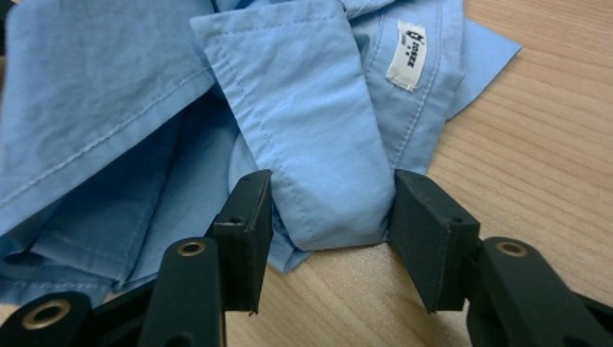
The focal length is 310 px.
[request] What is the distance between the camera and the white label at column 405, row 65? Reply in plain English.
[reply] The camera is 12.6 cm from the white label at column 405, row 65.
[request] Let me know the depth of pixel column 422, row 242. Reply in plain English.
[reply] Maybe 7.5 cm.
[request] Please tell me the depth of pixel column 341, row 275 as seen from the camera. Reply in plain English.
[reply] It's roughly 10.8 cm from the lens.
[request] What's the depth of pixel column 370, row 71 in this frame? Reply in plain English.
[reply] The depth is 12.7 cm.
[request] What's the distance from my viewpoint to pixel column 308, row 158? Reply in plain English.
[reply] That's 9.5 cm.
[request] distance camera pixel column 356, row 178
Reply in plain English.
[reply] 9.2 cm from the camera.
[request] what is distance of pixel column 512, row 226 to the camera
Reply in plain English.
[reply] Around 10.7 cm.
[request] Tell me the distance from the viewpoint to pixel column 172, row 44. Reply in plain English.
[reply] That's 10.9 cm.
